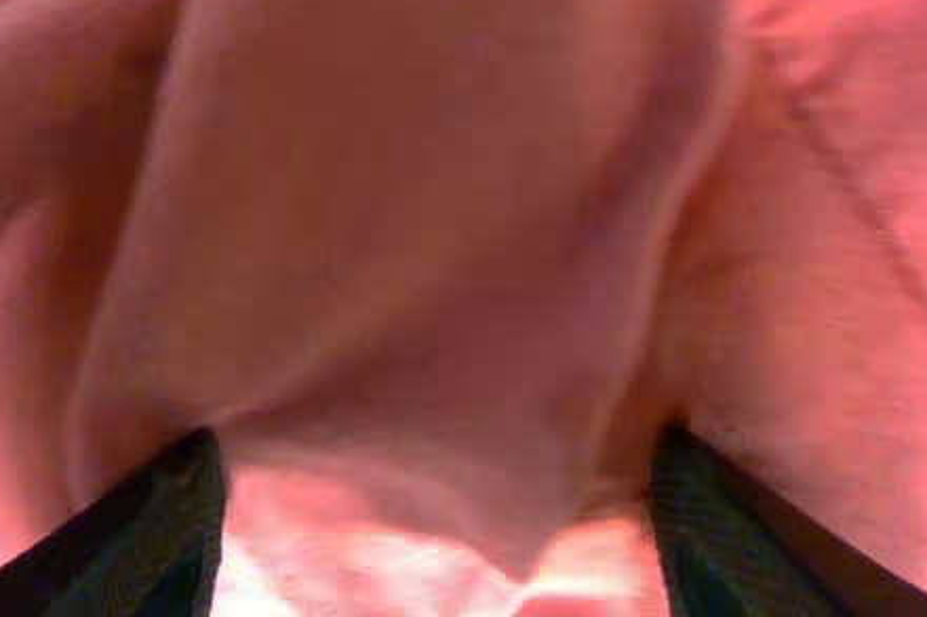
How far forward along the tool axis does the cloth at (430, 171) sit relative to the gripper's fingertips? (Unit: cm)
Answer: Something like 2.2 centimetres.
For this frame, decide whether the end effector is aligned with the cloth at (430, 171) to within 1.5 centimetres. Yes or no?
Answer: No.
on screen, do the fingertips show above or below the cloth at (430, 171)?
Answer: The fingertips appear below the cloth at (430, 171) in the shot.
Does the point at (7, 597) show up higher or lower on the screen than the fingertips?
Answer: In the frame, the point at (7, 597) appears lower than the fingertips.
